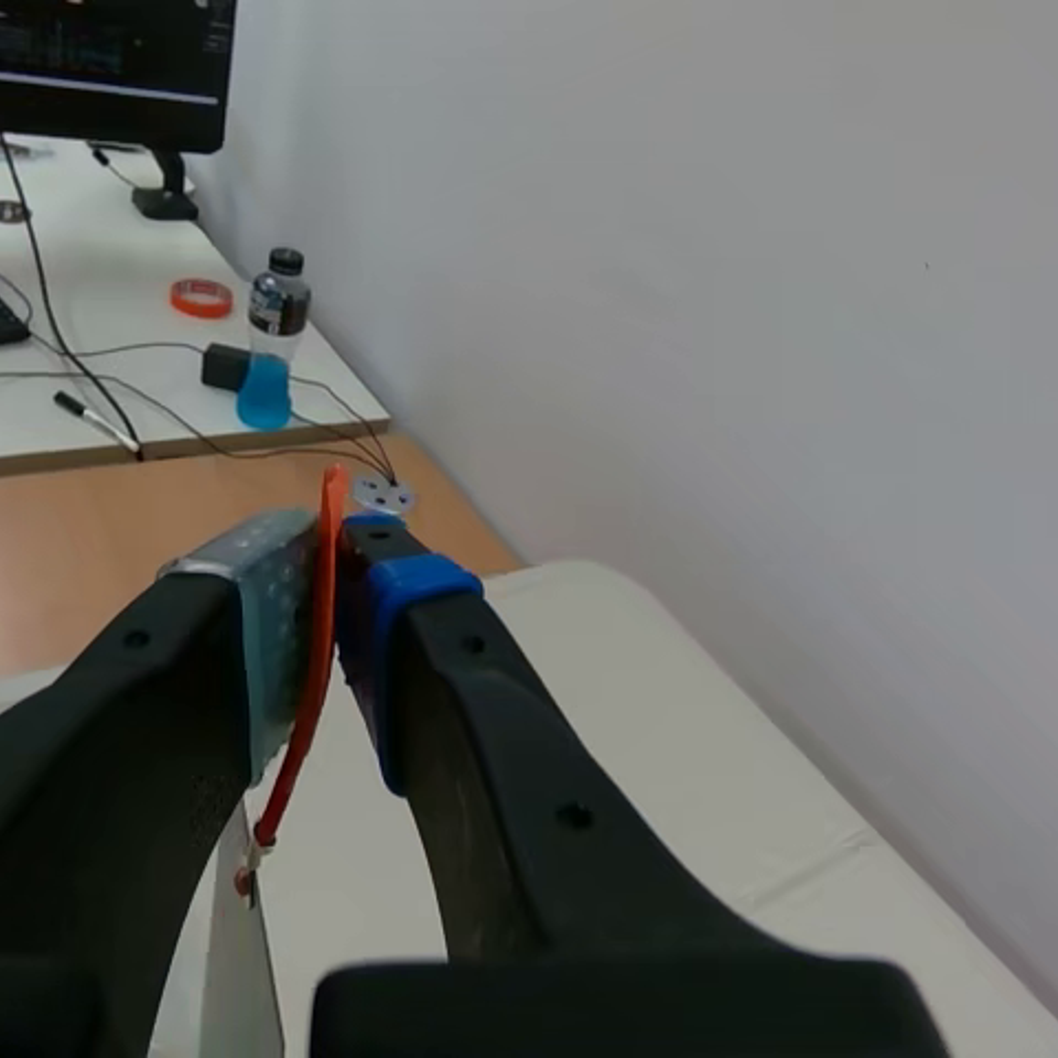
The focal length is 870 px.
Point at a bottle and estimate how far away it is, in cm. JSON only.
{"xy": [281, 298], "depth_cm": 97.3}
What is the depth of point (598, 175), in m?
0.799
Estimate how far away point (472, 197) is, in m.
0.957
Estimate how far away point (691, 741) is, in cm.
56.4
